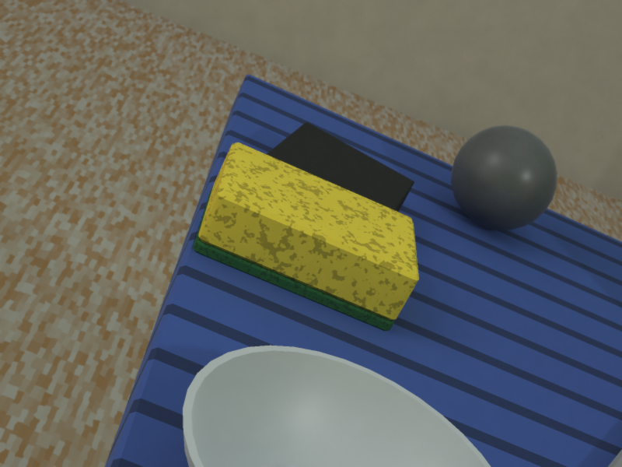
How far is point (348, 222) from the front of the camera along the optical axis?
52.8 cm

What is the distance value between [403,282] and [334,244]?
0.124 feet

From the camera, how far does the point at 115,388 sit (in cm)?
151.2

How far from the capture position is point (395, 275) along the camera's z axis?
509mm

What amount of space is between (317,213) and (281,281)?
0.123 ft

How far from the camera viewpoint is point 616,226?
3120 mm

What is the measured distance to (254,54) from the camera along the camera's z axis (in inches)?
118.90

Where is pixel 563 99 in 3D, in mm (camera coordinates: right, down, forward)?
(740, -394, 3177)

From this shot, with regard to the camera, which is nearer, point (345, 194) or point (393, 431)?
point (393, 431)

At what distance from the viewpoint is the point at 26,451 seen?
4.380 ft

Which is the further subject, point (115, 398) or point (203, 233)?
point (115, 398)

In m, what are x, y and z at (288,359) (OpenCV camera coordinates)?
(-0.008, 0.047, 0.402)

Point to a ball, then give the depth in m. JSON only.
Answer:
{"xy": [504, 177], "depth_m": 0.658}

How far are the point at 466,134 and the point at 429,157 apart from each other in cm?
247.8

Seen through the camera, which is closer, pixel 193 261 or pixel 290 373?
pixel 290 373

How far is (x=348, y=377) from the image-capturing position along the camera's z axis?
0.412m

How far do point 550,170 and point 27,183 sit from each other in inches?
54.21

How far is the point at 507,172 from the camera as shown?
0.658 meters
